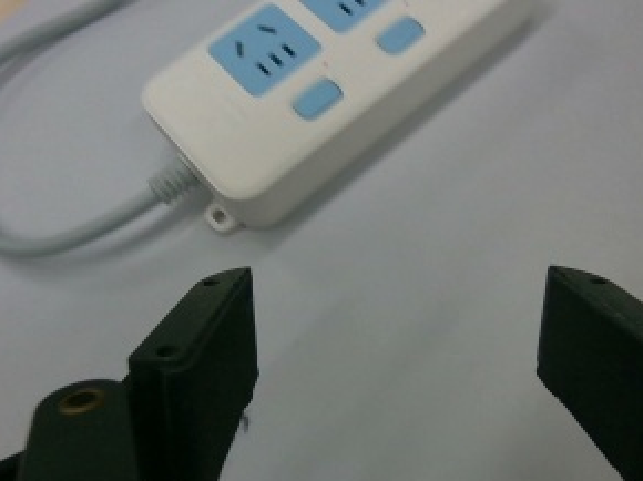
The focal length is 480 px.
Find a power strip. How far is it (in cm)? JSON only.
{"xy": [287, 94], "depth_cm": 18.1}
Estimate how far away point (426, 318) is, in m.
0.184
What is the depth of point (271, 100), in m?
0.180
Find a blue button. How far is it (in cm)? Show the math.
Position in the image: (320, 96)
Opposite edges: (298, 114), (336, 84)
Size in pixels = sqrt((336 - 298)**2 + (114 - 84)**2) = 48 px
Physical size ~ 1.9 cm
Distance from the camera = focal length * physical size / size in pixels = 480 * 1.9 / 48 = 19.0 cm
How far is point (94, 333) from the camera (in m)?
0.187
